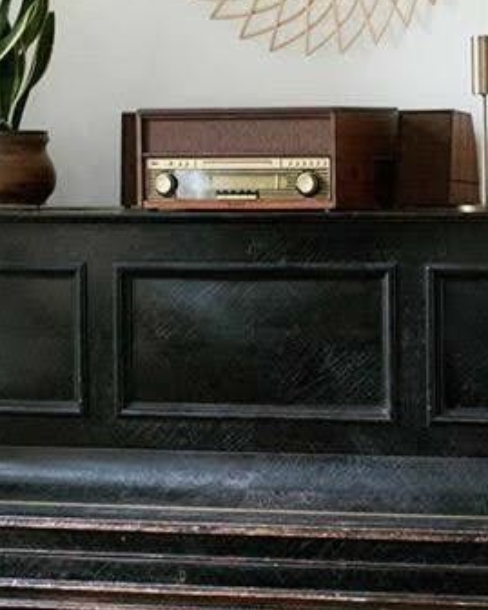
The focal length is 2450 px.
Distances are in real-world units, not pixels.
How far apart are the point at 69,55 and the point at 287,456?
1071 mm

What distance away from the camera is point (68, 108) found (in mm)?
5257

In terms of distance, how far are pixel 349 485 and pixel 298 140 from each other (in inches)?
25.9

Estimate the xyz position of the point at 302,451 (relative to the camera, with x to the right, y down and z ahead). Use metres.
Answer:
(0.11, 0.28, 4.74)

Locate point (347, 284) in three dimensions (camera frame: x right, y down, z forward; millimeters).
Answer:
(199, -40, 4712)

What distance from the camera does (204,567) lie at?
14.6ft

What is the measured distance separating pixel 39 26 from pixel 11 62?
9 cm

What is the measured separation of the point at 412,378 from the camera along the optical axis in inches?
184

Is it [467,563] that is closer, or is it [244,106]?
[467,563]

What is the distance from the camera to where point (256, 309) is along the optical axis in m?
4.79

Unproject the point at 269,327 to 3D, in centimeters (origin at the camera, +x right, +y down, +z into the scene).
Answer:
(5, 4, 478)

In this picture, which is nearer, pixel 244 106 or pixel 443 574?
pixel 443 574

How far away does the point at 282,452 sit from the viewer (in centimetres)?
476

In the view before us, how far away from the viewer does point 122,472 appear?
4.84m

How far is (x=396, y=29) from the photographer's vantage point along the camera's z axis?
500cm

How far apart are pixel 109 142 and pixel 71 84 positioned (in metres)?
0.15

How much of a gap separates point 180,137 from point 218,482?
0.67m

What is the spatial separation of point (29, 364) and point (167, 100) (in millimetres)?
643

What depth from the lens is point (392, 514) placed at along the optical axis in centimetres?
448

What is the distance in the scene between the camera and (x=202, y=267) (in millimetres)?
4806
